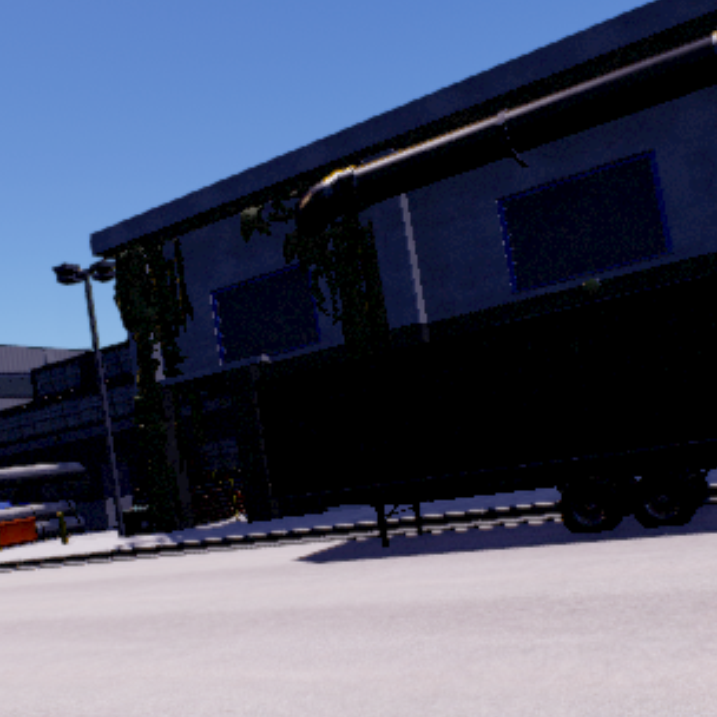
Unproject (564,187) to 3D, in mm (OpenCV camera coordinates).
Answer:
(5247, -4301, 20012)

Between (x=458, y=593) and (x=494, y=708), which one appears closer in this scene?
(x=494, y=708)

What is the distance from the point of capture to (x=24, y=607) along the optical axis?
13246 mm

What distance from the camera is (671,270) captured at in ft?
61.0

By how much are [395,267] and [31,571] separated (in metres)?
13.4

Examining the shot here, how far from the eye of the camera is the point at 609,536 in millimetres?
11261

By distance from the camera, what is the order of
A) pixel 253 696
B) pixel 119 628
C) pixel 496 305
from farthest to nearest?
1. pixel 496 305
2. pixel 119 628
3. pixel 253 696

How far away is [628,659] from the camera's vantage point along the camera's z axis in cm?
535

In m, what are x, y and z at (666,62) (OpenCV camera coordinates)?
(6.65, -6.35, 17.25)

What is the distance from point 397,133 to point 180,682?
17.2 m

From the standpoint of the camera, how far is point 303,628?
26.2ft

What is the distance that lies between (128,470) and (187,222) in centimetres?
2135

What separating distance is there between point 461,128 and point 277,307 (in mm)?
7672

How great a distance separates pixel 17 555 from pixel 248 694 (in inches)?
894

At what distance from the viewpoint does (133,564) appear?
18.2m

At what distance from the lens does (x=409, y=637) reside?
22.6ft

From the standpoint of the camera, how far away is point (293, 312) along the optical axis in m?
23.8

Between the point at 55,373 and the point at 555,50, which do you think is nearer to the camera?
the point at 555,50

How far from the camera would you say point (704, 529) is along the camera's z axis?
10614mm

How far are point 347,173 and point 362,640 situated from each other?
15854 millimetres

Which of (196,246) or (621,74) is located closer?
(621,74)

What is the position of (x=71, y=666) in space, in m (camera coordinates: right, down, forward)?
(-3.10, 3.33, 7.79)

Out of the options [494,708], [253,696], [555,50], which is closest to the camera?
[494,708]
